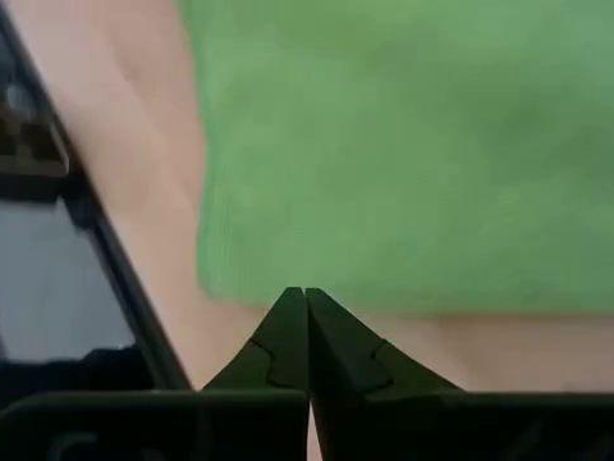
Please report the distance between the lens and the spot at pixel (568, 278).
a. 0.166m b. 0.116m
-> b
I want the one farther from the camera, the spot at pixel (181, 233) or the spot at pixel (96, 172).
a. the spot at pixel (181, 233) b. the spot at pixel (96, 172)
-> b
Tell me by how much the spot at pixel (541, 46) is farther from the camera than the spot at pixel (271, 332).
a. 0.119m b. 0.044m c. 0.072m d. 0.027m
-> b
Depth of the spot at pixel (610, 87) from the viewer?
a. 0.114m b. 0.229m
-> a
What's the camera depth reading for the spot at pixel (594, 106)?
a. 0.116m b. 0.065m c. 0.036m
-> a
I'd like to know the distance between the spot at pixel (181, 233) and the spot at pixel (610, 87).
a. 0.664m b. 0.158m c. 0.324m d. 1.361m
-> b
Roughly how far is the spot at pixel (594, 106) from the spot at pixel (541, 46) in the actual scene?
a. 0.011m b. 0.022m c. 0.046m d. 0.096m
-> b
